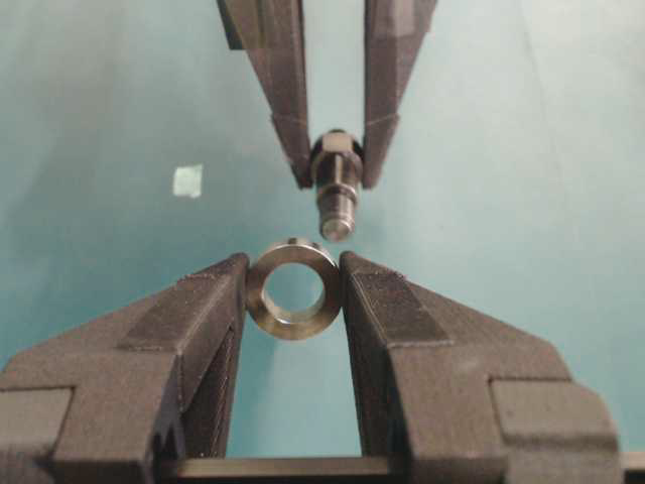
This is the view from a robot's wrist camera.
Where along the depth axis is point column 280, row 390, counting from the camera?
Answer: Around 25.9 centimeters.
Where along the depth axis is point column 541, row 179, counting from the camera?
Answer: Around 31.6 centimeters.
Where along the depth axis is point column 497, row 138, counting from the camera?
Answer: Around 32.5 centimeters.
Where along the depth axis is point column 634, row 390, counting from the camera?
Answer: Around 27.0 centimeters.
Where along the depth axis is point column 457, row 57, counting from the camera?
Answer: Around 35.1 centimeters.
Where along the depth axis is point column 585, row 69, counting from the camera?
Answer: Around 36.2 centimeters.
